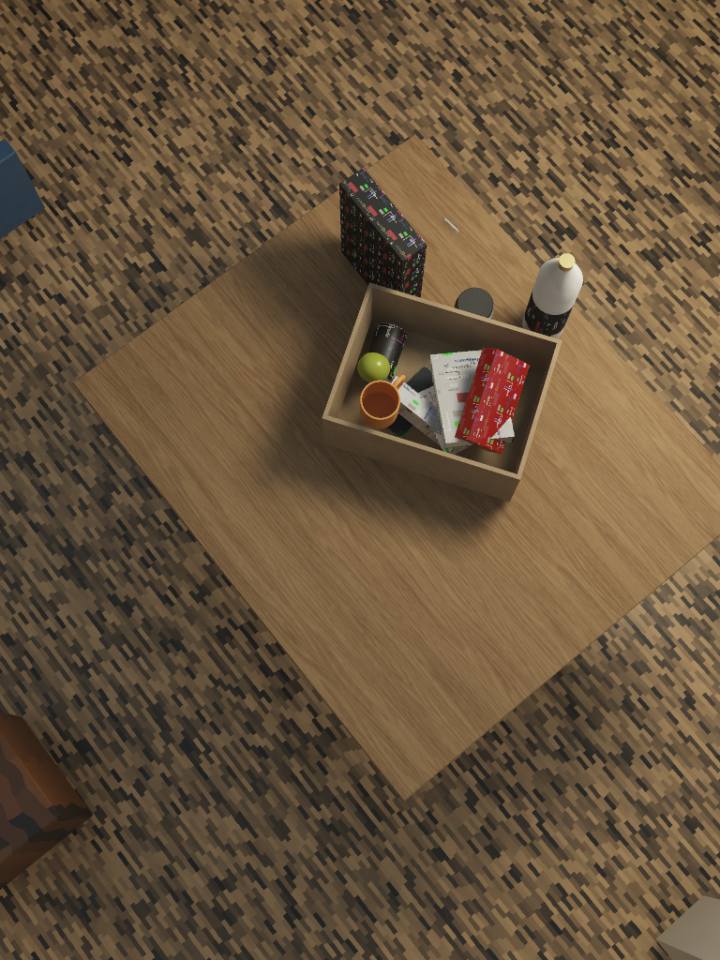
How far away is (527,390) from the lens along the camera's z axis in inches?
99.93

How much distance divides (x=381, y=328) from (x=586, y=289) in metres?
1.176

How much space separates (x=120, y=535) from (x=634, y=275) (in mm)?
1639

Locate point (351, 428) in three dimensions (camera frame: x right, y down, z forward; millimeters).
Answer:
(-17, -99, 2352)

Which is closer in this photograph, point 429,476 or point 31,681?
point 429,476

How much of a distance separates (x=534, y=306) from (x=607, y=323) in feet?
3.586

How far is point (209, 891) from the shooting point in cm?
305.7

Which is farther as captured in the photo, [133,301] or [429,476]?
[133,301]

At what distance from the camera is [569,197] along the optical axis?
356.7cm

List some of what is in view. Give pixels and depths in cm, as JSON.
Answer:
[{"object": "bottle", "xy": [553, 296], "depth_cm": 234.4}]

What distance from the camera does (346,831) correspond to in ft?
10.154

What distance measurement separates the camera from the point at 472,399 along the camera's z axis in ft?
7.761

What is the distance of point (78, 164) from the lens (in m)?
3.595

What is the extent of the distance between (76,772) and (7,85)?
2.048 meters

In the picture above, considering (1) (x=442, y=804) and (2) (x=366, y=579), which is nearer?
(2) (x=366, y=579)

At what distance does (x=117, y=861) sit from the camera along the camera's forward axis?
10.090ft

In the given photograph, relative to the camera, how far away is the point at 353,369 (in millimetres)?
2543

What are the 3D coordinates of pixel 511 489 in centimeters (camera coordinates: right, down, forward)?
(30.0, 1.9, 239.5)
